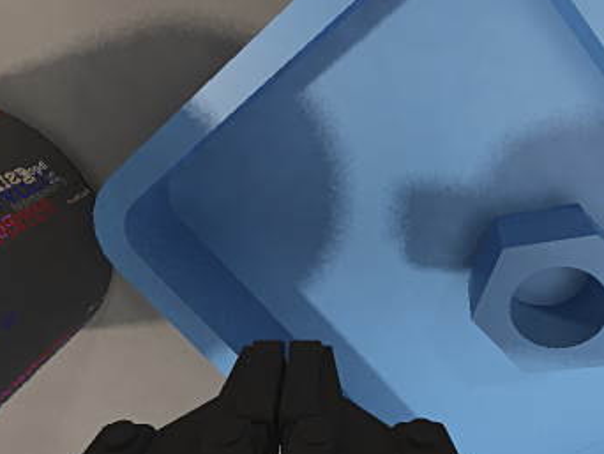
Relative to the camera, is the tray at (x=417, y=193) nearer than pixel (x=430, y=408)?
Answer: Yes
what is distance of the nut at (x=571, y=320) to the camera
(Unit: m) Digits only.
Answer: 0.122
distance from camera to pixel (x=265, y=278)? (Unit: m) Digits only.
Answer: 0.146
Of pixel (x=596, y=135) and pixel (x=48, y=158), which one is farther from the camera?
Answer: pixel (x=48, y=158)
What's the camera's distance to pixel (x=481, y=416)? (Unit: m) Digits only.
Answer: 0.149
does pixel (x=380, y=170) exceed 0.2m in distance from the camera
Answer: No
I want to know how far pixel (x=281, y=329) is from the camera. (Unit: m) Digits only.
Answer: 0.150
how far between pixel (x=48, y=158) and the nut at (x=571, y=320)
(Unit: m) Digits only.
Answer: 0.131
